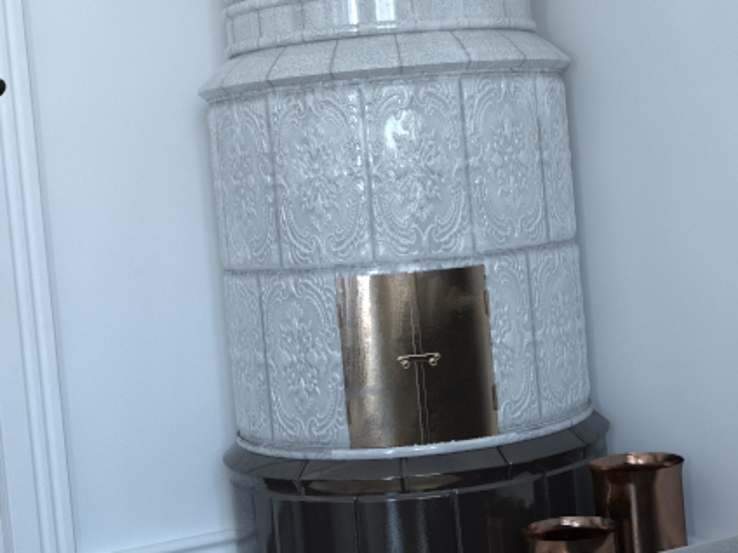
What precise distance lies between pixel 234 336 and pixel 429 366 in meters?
0.43

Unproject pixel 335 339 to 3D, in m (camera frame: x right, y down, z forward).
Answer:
(-0.06, 0.11, 2.75)

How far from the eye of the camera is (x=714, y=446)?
9.07ft

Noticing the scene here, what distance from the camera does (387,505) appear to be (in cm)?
272

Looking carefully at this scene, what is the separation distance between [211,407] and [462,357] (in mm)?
734

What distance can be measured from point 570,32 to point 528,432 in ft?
2.66

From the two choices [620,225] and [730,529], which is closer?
[730,529]

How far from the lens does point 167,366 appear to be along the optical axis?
10.6ft

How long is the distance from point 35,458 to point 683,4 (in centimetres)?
153

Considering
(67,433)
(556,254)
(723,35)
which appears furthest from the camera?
(67,433)

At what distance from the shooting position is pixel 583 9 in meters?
2.97

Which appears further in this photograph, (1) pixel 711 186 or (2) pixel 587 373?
(2) pixel 587 373

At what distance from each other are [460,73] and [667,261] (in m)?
0.53

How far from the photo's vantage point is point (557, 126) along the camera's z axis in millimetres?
2894

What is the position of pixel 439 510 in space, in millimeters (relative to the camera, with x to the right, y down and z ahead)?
(125, 413, 2718)

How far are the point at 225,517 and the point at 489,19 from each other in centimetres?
122

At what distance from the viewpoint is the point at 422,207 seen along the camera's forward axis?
8.88 feet

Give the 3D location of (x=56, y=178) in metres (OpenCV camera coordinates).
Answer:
(-0.63, -0.20, 3.10)

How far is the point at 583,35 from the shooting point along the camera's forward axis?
9.77ft

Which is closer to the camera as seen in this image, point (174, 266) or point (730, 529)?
point (730, 529)

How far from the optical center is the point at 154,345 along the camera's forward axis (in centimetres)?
320

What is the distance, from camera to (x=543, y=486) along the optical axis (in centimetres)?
278

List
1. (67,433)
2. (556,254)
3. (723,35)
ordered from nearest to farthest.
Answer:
1. (723,35)
2. (556,254)
3. (67,433)
